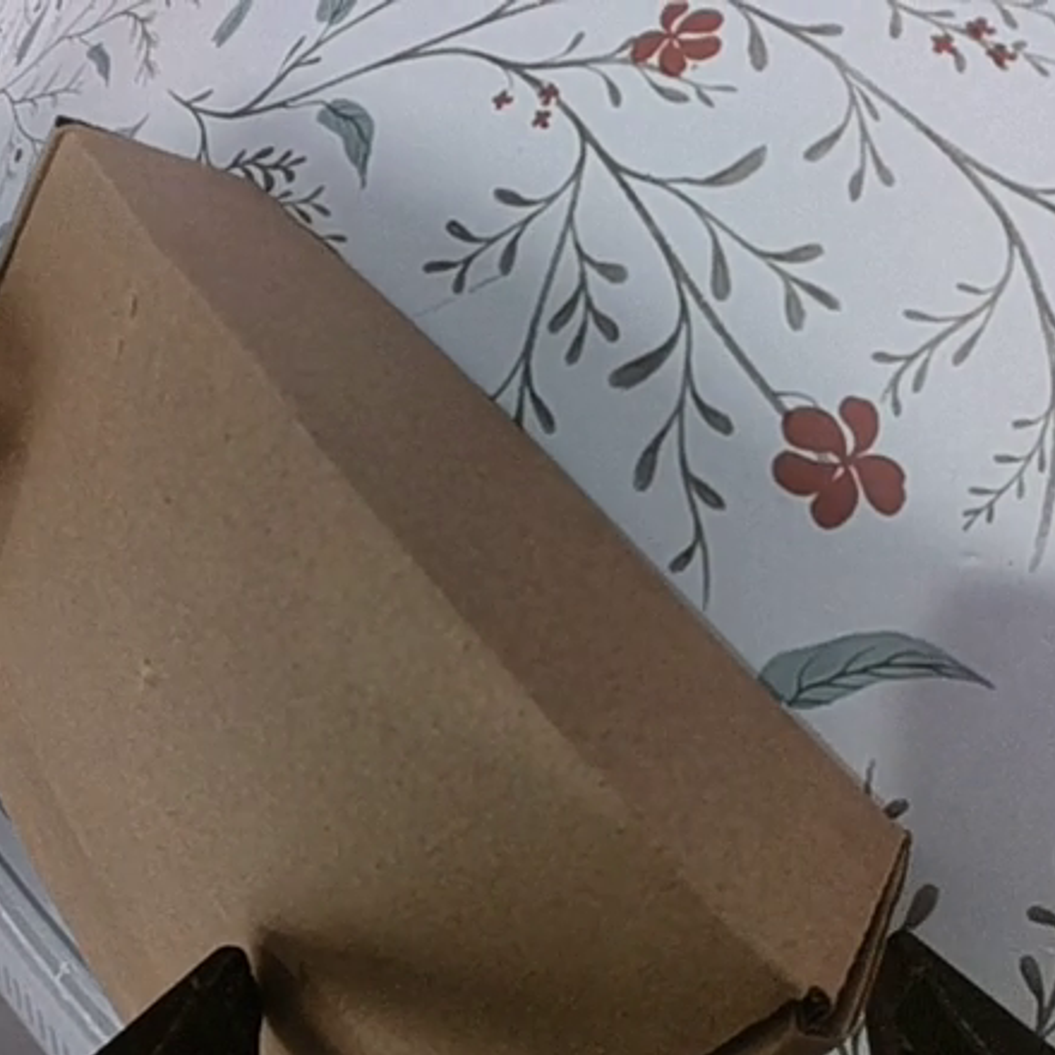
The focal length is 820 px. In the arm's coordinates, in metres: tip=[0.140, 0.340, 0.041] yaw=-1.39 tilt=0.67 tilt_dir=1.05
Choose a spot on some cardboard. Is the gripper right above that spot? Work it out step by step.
Cardboard: pixel (322, 684)
Spot straight below the gripper: (562, 991)
Error right in the image ≈ -0.018 m
Error up in the image ≈ 0.042 m
Image right, in the arm's axes = (cos(yaw), sin(yaw)) = (cos(-1.39), sin(-1.39)) = (0.180, -0.984)
Image up, in the arm's axes = (-sin(yaw), cos(yaw)) = (0.984, 0.180)
Move = error right * image right + error up * image up = -0.018 * (0.180, -0.984) + 0.042 * (0.984, 0.180) = (0.038, 0.025) m
Goal = tip + move = (0.140, 0.340) + (0.038, 0.025) = (0.178, 0.365) m
Distance to move = sqrt(0.038^2 + 0.025^2) = 0.045 m
Lined up (within 0.02 m)? 0.045 >= 0.02, so no
